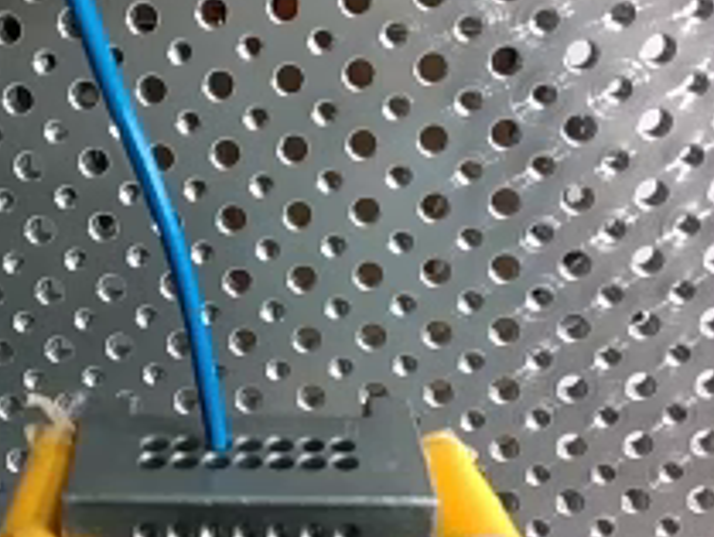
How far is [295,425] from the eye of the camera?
13.5 cm

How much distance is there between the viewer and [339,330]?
12.52 inches

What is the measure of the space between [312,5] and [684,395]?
0.531ft

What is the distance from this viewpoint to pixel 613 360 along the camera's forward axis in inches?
12.75

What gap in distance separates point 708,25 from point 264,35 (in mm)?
119

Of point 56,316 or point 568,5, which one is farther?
point 56,316

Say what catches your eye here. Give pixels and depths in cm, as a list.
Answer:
- dark connector (247, 490): 12.0 cm

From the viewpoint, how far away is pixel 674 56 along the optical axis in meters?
0.294

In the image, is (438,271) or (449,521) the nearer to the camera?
(449,521)

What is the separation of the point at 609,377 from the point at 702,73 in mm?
92

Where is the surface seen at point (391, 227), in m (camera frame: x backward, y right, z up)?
(-0.308, 0.010, 0.012)

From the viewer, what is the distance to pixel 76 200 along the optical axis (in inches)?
11.99

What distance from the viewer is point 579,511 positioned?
0.339 m

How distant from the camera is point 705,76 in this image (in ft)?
0.972

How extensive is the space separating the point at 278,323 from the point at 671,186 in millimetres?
120

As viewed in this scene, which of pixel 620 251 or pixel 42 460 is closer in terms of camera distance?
pixel 42 460

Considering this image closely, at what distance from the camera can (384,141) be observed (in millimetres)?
300

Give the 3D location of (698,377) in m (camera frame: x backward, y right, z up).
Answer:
(-0.324, 0.102, -0.033)
